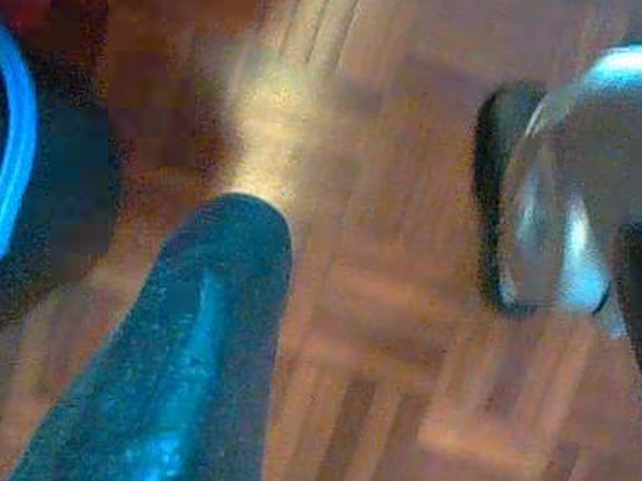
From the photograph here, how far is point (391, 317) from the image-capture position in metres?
0.665

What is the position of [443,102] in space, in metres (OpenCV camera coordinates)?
(0.107, -0.120, 0.624)

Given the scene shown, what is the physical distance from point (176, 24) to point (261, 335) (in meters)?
0.610

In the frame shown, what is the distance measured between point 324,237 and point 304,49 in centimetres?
16.7

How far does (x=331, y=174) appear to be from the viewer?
64.9cm

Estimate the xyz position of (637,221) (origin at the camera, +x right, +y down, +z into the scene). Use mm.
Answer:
(42, -2, 94)

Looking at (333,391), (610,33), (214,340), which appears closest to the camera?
(214,340)

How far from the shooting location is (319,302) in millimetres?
674

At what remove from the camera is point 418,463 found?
27.22 inches

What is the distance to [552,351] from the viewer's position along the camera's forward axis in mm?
650

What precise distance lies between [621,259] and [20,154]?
15.00 inches

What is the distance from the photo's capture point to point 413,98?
0.630 metres

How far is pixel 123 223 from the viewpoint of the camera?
2.252ft

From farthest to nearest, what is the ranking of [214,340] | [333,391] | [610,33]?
[333,391]
[610,33]
[214,340]

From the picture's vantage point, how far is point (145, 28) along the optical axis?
0.652 metres

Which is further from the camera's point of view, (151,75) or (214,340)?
(151,75)

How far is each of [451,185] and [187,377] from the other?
0.587m

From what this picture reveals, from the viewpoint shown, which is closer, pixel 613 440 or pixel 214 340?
pixel 214 340

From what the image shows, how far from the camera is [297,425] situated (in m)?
0.700

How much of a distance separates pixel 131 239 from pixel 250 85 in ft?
0.592

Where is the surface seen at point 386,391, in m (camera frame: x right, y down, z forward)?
(0.061, 0.140, 0.681)

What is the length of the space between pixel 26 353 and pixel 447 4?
0.506 m
